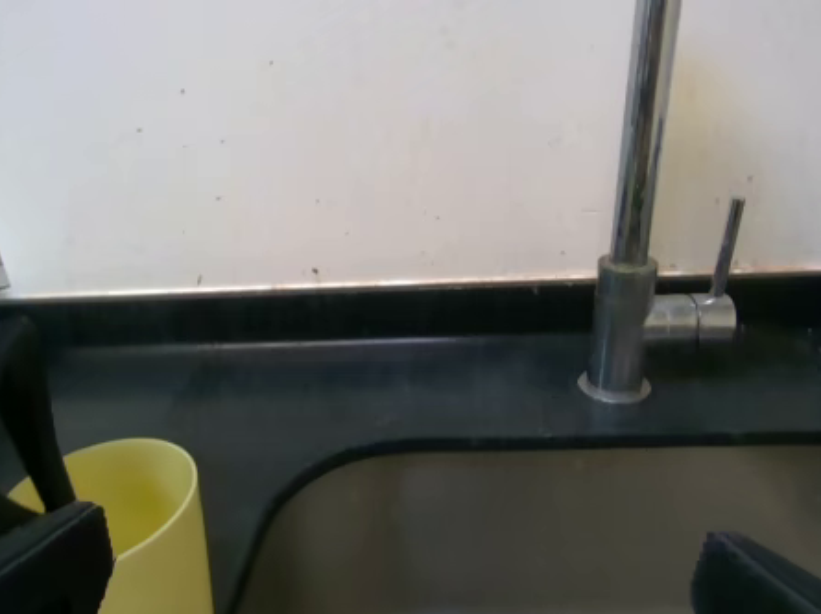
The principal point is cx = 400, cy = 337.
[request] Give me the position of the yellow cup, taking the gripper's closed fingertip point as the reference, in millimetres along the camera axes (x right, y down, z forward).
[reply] (-120, 26, 171)
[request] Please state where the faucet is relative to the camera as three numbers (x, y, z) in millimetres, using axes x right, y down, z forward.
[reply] (147, -14, 380)
